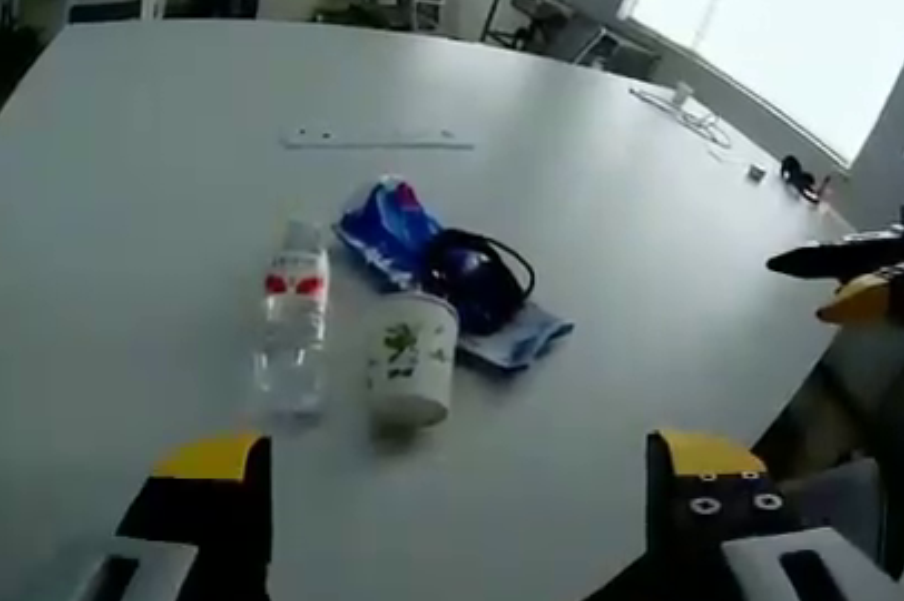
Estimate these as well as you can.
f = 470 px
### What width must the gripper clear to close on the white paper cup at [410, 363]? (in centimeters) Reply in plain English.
Around 6.3 centimeters, I'd say.

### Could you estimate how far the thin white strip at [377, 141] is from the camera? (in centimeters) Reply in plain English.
Depth: 63.9 centimeters.

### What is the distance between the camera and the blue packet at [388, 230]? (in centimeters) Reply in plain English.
43.3 centimeters.

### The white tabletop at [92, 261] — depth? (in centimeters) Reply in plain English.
Its depth is about 32.1 centimeters.

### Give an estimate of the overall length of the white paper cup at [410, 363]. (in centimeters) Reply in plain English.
Best guess, 9.5 centimeters.

